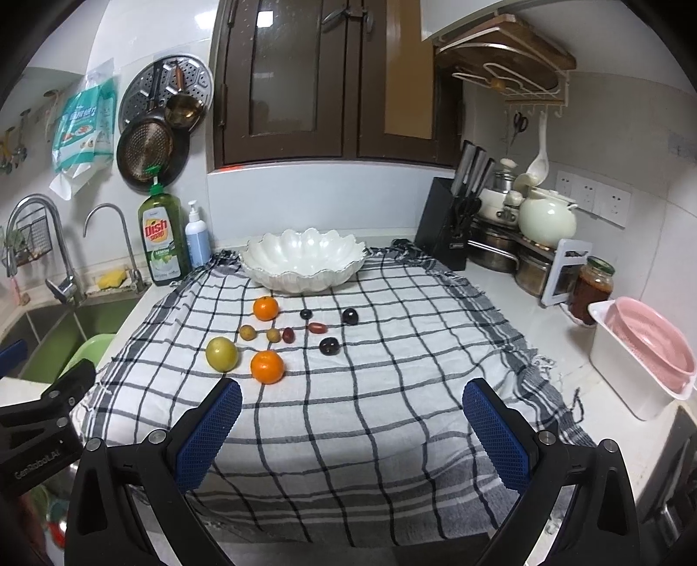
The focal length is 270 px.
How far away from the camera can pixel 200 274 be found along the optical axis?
0.586 m

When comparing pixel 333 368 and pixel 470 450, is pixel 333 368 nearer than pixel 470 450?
No

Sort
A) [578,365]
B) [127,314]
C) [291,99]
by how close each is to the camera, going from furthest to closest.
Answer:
[291,99] → [127,314] → [578,365]

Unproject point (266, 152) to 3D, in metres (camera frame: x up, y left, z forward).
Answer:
(0.410, 0.238, 0.640)

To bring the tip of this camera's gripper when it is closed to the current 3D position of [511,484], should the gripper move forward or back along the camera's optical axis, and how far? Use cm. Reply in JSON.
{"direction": "back", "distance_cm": 7.0}

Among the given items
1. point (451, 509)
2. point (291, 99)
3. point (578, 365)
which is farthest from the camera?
point (291, 99)

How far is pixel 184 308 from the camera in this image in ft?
1.516

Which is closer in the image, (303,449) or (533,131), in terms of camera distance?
(303,449)

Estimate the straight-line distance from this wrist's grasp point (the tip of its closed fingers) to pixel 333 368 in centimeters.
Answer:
24.4

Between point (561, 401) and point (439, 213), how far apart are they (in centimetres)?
50.9

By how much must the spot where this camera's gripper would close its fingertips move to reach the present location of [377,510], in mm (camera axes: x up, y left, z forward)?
(-169, -23, 73)

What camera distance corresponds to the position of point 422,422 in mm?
282

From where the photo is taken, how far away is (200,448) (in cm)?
6.8

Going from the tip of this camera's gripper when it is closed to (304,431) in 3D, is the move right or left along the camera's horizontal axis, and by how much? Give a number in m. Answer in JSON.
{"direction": "left", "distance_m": 0.055}

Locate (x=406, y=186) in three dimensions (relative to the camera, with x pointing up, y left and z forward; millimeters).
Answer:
(330, -156, 722)

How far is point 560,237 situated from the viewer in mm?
461

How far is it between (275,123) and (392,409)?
74.4cm

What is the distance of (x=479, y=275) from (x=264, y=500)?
2.247ft

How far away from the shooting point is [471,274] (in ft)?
2.175

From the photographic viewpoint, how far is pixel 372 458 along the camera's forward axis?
0.819ft

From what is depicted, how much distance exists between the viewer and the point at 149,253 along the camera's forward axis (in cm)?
50.9

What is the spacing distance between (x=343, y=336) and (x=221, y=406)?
0.341 m

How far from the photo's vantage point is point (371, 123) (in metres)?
0.663

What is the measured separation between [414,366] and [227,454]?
10.69 inches

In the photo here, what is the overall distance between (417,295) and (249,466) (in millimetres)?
446

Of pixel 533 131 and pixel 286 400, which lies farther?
pixel 533 131

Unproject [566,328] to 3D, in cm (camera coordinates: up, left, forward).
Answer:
(-6.4, -46.8, 44.9)
